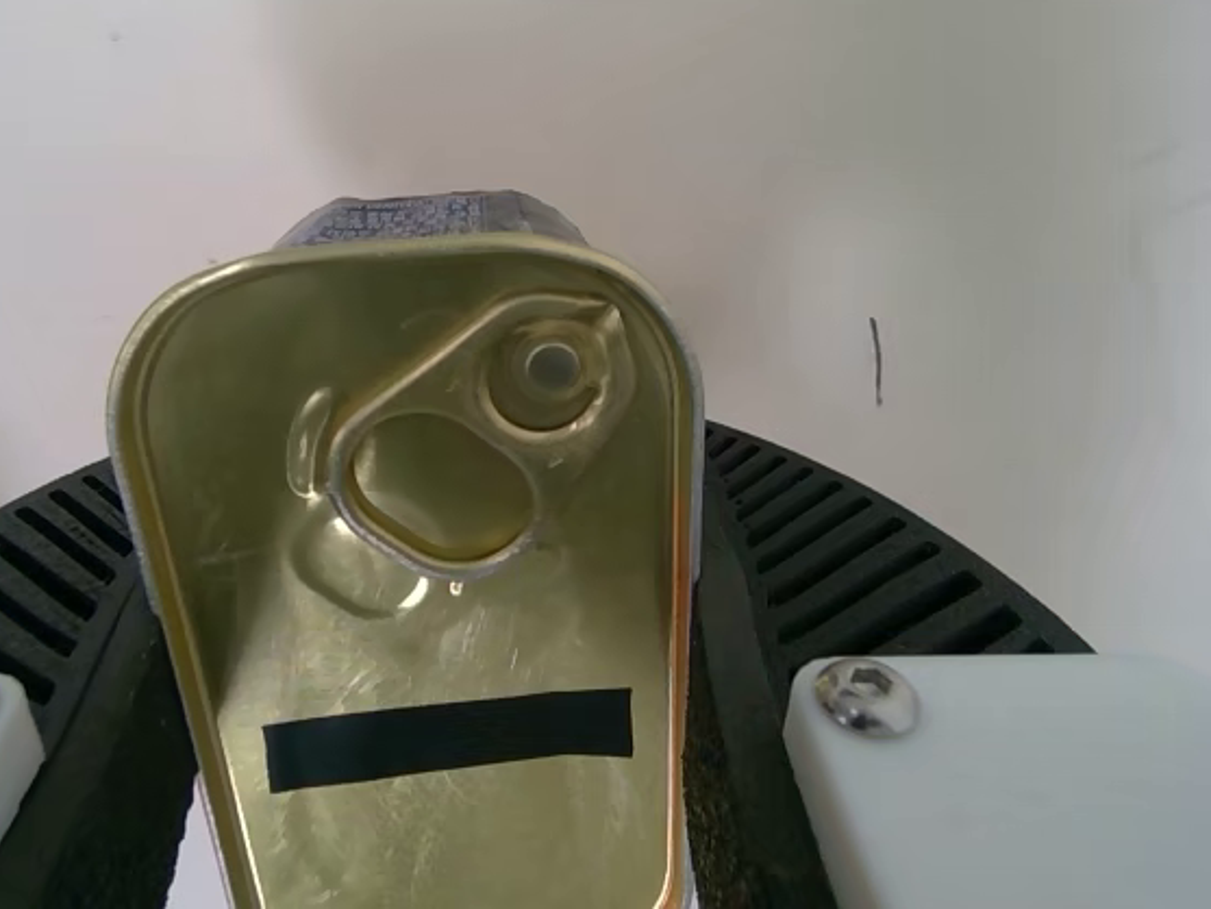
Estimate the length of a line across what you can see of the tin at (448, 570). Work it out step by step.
Real size: about 5.3 cm
Edge pixels: (142, 570), (690, 570)
Apparent size = 690 - 142 = 548 px
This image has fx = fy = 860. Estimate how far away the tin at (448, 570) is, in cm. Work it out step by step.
Distance from the camera = focal length * real size / apparent size = 860 * 5.3 / 548 = 8.3 cm
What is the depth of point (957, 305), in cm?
19.6
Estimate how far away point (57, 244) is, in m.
0.18
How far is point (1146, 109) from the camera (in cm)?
18.4
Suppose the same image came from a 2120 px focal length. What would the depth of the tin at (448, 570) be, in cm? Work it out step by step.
Distance from the camera = focal length * real size / apparent size = 2120 * 5.3 / 548 = 20.5 cm
